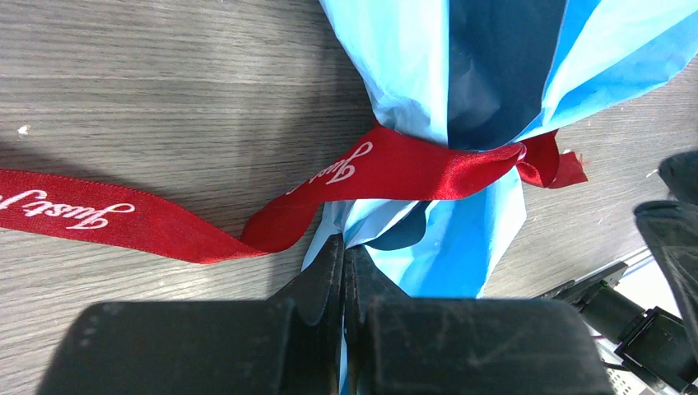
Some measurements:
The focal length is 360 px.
### Are my finger tips less than 2.3 cm off from the red ribbon @ (398, 168)?
(a) No
(b) Yes
a

